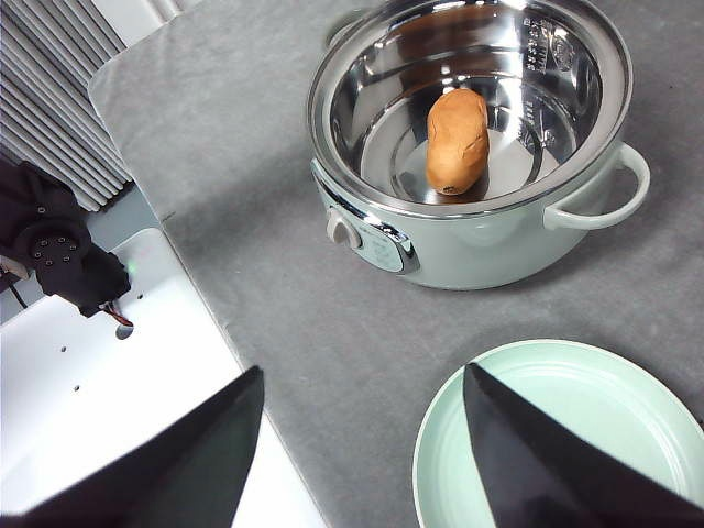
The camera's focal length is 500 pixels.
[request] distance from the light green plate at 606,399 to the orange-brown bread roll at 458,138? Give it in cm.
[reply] It's about 22.9 centimetres.
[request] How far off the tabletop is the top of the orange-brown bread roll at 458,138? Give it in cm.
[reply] Its top is 10.4 centimetres up.
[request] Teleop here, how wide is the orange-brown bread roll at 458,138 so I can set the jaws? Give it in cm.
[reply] The orange-brown bread roll at 458,138: about 4.9 centimetres.
